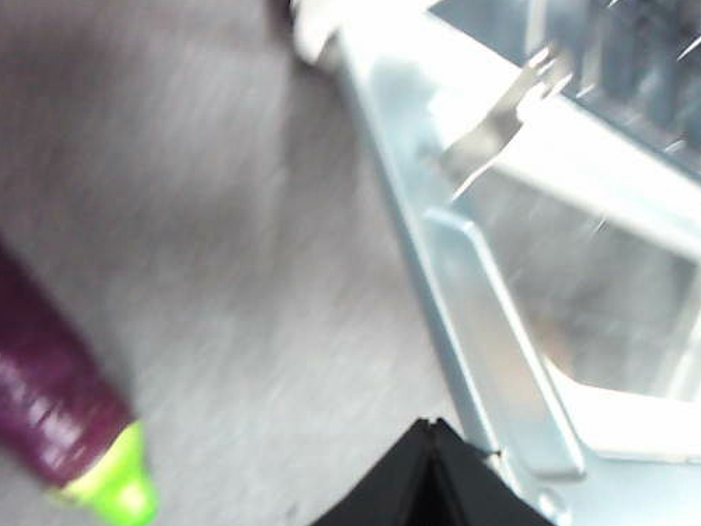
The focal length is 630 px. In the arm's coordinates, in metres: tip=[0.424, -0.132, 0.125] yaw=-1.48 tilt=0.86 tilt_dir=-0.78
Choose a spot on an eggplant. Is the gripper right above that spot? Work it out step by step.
Eggplant: pixel (44, 397)
Spot straight below the gripper: (208, 444)
Error right in the image ≈ -0.051 m
Error up in the image ≈ 0.015 m
Image right, in the arm's axes = (cos(yaw), sin(yaw)) = (cos(-1.48), sin(-1.48)) = (0.091, -0.996)
Image up, in the arm's axes = (-sin(yaw), cos(yaw)) = (0.996, 0.091)
Move = error right · image right + error up · image up = -0.051 · (0.091, -0.996) + 0.015 · (0.996, 0.091) = (0.010, 0.052) m
Target = tip + move = (0.424, -0.132) + (0.010, 0.052) = (0.434, -0.080) m
Distance to move = √(0.010² + 0.052²) = 0.053 m
Lined up (within 0.02 m)? 0.053 ≥ 0.02, so no
